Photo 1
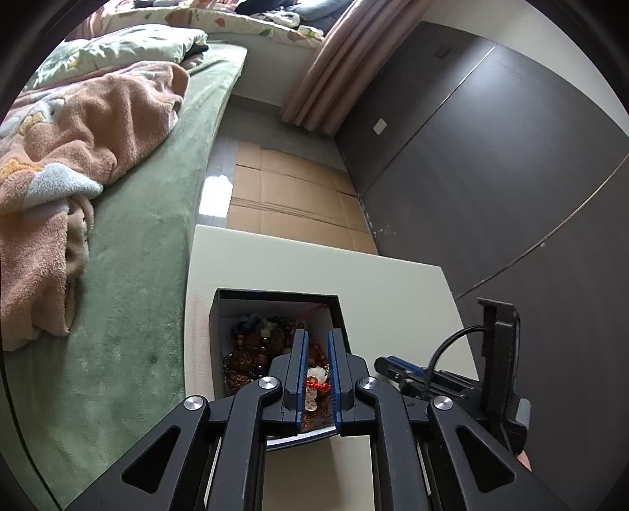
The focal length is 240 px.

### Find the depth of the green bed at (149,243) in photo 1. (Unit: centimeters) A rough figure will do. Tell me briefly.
About 20 cm.

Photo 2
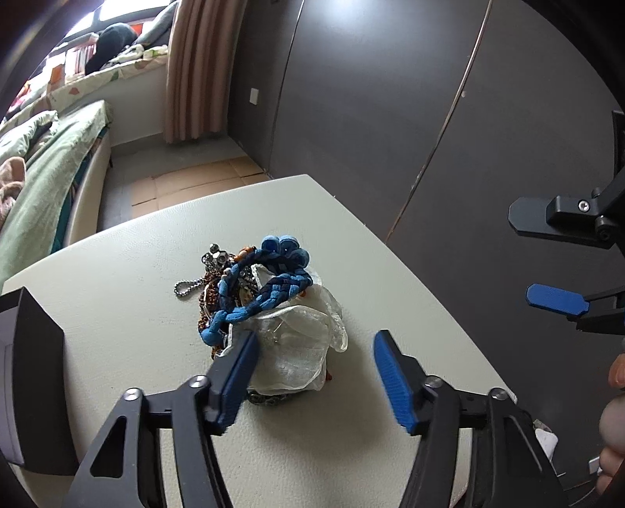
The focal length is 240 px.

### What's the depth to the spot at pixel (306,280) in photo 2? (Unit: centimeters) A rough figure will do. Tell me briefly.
Depth: 14 cm.

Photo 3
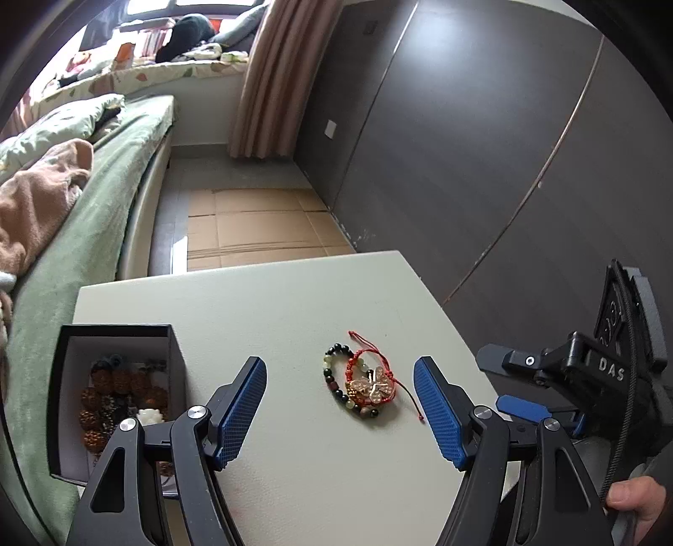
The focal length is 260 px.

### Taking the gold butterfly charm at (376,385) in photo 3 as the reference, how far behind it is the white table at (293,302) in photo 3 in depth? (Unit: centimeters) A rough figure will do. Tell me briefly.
5 cm, approximately.

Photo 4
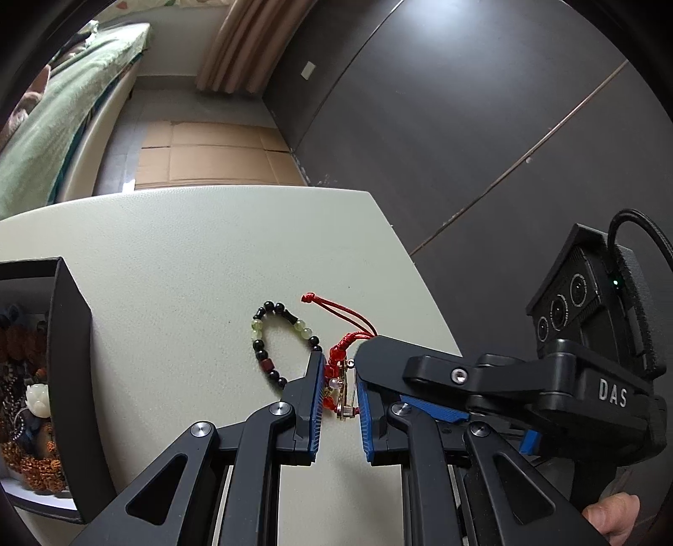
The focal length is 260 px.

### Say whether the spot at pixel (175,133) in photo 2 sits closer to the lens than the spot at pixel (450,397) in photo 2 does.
no

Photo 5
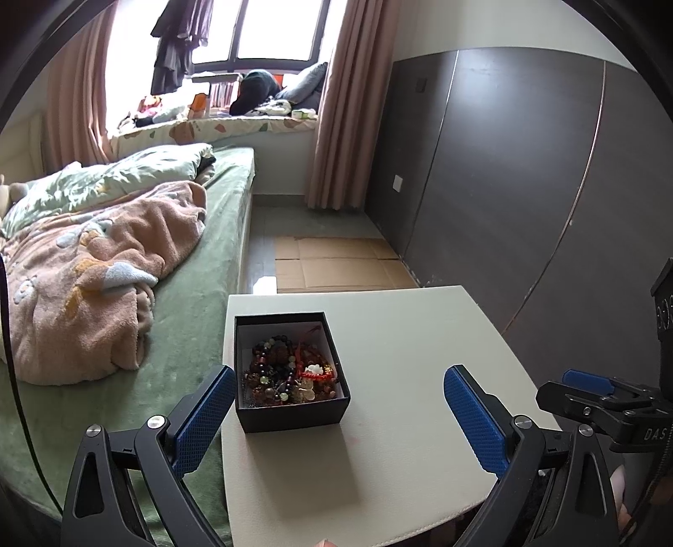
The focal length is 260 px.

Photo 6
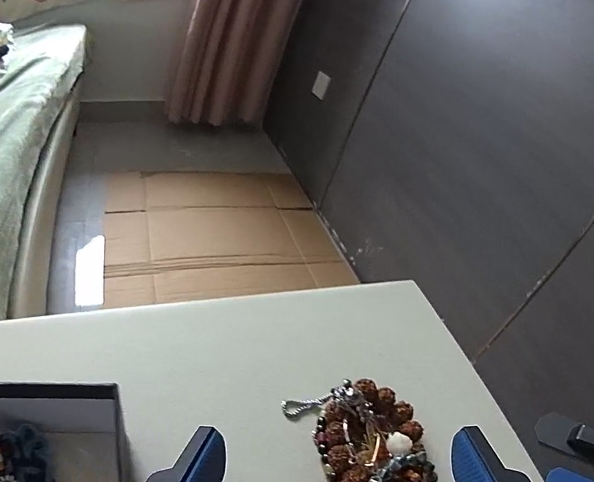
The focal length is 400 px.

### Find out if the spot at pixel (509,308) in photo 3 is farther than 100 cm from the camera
no

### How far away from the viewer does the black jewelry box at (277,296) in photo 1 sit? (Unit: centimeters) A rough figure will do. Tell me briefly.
It's about 19 cm away.

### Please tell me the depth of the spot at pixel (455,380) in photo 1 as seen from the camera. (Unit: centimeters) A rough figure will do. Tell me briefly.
Estimated at 20 cm.

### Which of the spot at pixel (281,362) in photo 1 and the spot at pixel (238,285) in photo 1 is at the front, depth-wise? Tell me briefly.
The spot at pixel (281,362) in photo 1 is nearer the lens.

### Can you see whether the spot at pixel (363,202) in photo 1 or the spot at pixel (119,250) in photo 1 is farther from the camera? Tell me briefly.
The farther one is the spot at pixel (363,202) in photo 1.

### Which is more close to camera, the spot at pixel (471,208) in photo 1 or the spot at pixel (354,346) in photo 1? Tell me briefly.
The spot at pixel (354,346) in photo 1 is in front.

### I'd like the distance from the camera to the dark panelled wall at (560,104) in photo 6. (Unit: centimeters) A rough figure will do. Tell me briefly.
57 cm.

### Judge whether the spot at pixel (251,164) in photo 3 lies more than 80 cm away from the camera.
yes

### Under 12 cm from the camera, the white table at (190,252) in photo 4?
no

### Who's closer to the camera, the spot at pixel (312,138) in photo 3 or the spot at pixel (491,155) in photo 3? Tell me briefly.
The spot at pixel (491,155) in photo 3, it seems.

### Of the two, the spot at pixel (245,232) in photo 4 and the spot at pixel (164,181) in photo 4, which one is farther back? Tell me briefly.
My answer is the spot at pixel (164,181) in photo 4.

